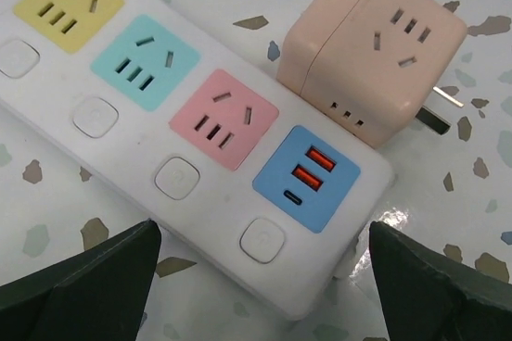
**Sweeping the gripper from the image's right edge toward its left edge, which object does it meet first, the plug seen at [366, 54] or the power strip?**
the plug

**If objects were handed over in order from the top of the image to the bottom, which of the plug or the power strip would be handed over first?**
the plug

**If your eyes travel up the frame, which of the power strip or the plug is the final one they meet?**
the plug

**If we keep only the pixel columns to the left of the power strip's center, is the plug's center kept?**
no

